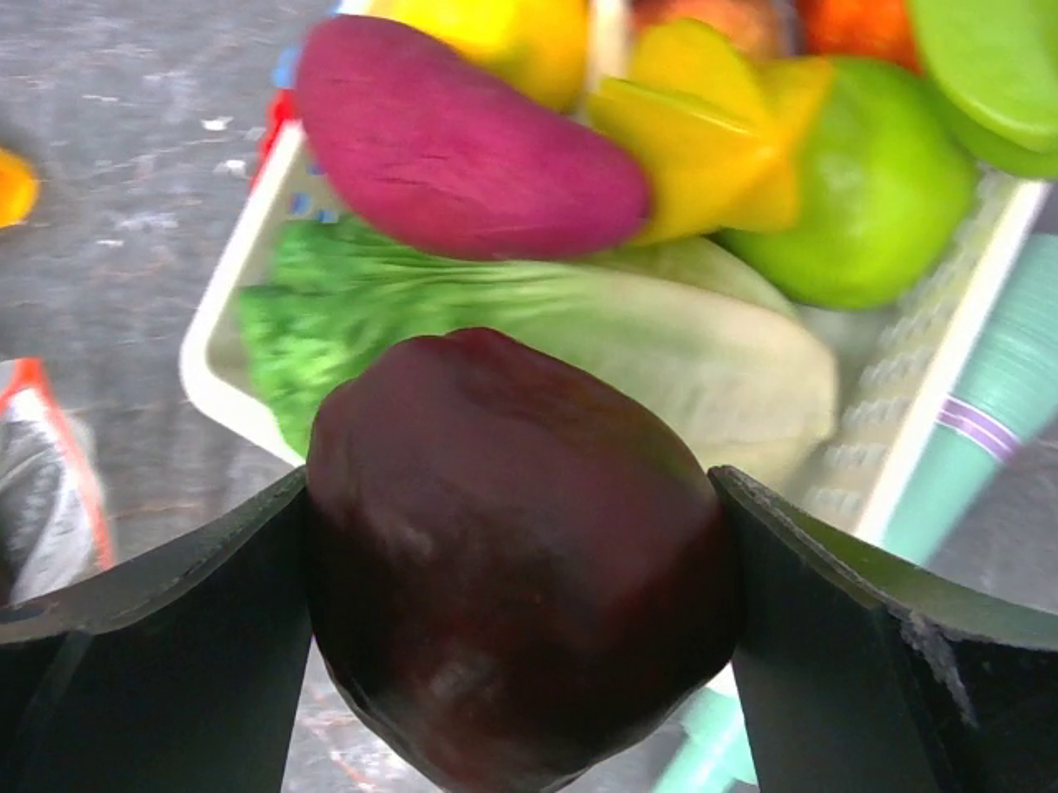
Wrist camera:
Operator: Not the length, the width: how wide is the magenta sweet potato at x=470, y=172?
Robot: 4.4 cm
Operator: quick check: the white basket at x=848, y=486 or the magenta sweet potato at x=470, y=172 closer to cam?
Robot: The magenta sweet potato
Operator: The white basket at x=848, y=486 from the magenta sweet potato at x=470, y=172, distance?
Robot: 13.8 cm
